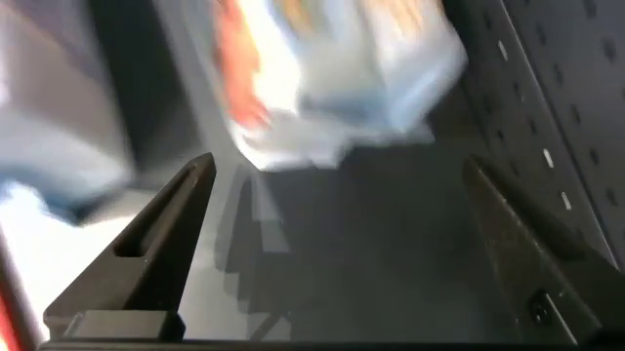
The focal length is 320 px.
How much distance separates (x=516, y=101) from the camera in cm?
20.8

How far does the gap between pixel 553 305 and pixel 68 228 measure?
19.7cm

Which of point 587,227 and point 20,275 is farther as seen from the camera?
point 587,227

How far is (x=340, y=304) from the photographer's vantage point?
19.3 cm

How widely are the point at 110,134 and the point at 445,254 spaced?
209mm

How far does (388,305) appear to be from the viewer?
0.201 metres

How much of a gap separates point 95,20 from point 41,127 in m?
0.119

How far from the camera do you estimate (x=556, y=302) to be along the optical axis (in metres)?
0.073

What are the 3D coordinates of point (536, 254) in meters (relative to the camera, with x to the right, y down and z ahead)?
(0.056, 0.020, 0.079)

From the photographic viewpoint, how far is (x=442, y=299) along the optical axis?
21.3cm

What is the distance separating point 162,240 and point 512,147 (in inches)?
8.93

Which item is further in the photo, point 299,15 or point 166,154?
point 166,154

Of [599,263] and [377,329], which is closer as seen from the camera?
[599,263]

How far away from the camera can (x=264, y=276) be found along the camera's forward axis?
0.599 feet

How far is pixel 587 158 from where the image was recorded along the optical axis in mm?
184

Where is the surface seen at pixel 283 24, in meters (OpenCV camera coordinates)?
(-0.008, -0.044, 0.092)

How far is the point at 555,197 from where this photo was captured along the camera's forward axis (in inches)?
8.08
